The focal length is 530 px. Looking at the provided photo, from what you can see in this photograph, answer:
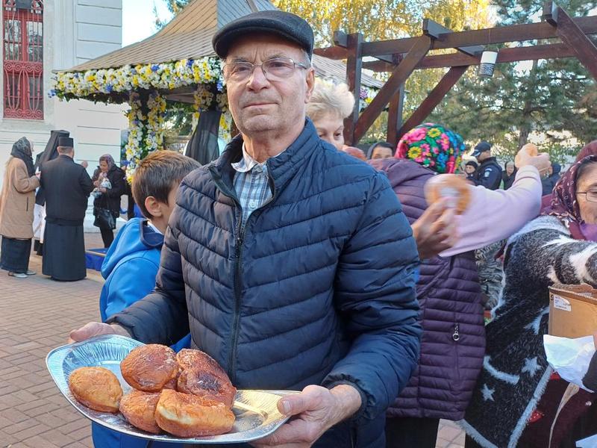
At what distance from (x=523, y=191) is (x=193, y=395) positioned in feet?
5.50

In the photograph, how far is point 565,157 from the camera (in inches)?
700

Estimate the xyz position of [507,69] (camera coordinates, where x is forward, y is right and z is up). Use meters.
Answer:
(17.28, 6.75, 5.01)

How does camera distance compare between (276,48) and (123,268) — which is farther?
(123,268)

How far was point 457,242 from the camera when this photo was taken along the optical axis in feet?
7.13

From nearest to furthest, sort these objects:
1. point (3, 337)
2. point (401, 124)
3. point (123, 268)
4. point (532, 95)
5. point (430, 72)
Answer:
point (123, 268)
point (3, 337)
point (401, 124)
point (532, 95)
point (430, 72)

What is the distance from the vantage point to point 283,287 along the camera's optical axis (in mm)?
1407

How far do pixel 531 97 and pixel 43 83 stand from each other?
14.1 m

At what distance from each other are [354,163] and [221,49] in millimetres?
503

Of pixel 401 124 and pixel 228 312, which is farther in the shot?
pixel 401 124

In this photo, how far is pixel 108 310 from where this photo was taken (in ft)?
6.94

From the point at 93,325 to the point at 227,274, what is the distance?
42 cm

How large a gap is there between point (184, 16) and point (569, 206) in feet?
26.7

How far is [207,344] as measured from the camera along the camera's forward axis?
1.50m

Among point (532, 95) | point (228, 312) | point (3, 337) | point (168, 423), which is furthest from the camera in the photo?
point (532, 95)

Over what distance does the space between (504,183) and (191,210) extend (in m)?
9.87

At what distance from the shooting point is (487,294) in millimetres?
2363

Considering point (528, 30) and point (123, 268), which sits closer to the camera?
point (123, 268)

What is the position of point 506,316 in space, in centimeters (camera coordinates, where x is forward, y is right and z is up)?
(232, 90, -40)

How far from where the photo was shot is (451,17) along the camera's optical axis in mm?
19812

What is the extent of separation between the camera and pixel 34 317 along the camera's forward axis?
625 centimetres

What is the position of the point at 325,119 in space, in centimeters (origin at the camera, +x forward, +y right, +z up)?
(269, 14, 52)

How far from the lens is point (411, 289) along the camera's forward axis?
57.7 inches
